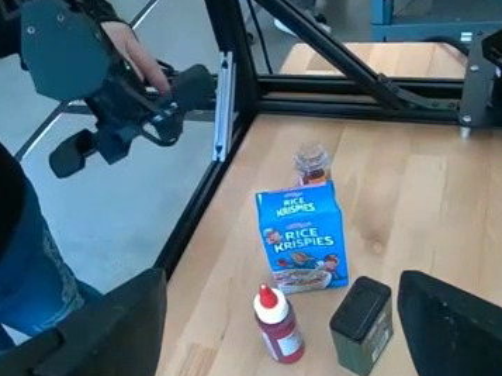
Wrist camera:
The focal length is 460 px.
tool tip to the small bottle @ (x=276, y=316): 0.283 m
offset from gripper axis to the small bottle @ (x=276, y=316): right 0.016 m, down 0.161 m
